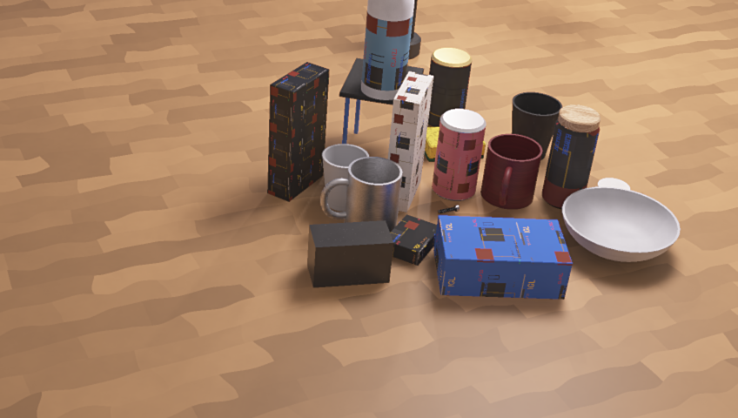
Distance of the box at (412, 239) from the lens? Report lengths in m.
Approximately 1.40 metres.
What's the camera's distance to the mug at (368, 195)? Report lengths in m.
Approximately 1.39 metres.
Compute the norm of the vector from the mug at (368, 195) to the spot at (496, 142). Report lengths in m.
Approximately 0.26 metres.
